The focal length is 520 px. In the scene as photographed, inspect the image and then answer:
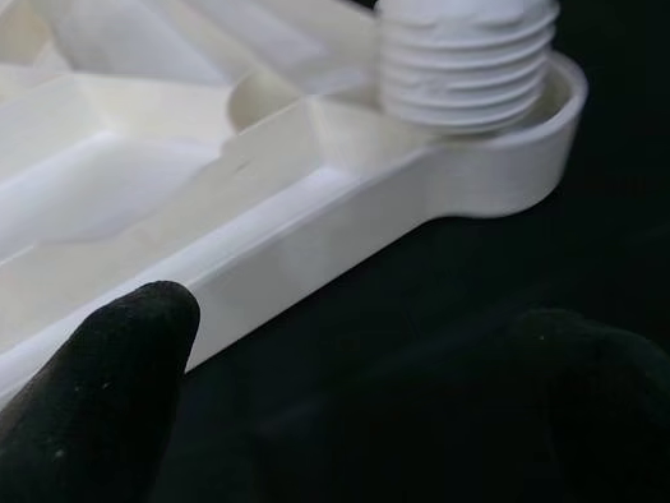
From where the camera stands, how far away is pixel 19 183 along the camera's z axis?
10.57 inches

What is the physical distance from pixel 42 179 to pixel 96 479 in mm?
250

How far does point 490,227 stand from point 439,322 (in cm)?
4.3

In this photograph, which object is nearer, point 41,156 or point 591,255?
point 591,255

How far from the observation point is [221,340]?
0.580 ft

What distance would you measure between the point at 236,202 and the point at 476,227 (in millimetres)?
92

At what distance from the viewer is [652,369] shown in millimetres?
70

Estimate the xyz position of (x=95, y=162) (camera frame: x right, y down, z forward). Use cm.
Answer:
(-12.5, -4.6, 26.7)

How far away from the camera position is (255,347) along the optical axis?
0.585ft

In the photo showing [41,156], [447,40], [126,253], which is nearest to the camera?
[447,40]

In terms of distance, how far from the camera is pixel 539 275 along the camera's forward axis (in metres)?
0.175

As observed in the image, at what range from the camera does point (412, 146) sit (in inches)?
6.95

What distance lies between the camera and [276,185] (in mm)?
211

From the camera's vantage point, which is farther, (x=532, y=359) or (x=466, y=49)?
(x=466, y=49)

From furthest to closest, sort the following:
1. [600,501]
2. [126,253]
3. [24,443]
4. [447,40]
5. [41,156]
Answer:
[41,156], [126,253], [447,40], [600,501], [24,443]

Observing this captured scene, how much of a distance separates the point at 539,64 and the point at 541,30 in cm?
1.0

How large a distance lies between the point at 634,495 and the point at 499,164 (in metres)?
0.117

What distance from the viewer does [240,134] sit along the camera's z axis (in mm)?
194

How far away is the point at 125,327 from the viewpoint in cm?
7.4

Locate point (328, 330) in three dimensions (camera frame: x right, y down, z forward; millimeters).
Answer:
(-2, 27, 177)

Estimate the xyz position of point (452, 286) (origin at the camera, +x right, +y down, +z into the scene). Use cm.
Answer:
(4.0, 1.2, 17.9)

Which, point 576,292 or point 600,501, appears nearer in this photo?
point 600,501
